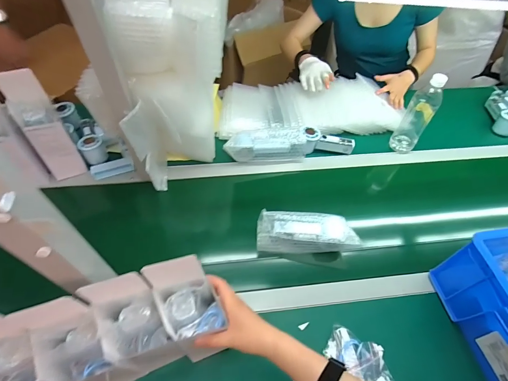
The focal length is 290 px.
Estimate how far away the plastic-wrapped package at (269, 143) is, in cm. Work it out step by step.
Edges: (223, 147), (306, 143)
True size ≈ 22.5 cm
Size in the image = √((306 − 223)² + (147 − 143)²) = 83 px
Distance from the camera = focal length × true size / size in the image = 290 × 22.5 / 83 = 78.6 cm
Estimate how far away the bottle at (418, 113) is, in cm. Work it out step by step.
Edges: (443, 73), (395, 151)
True size ≈ 24.2 cm
Size in the image = √((443 − 395)² + (151 − 73)²) = 92 px
Distance from the camera = focal length × true size / size in the image = 290 × 24.2 / 92 = 76.3 cm
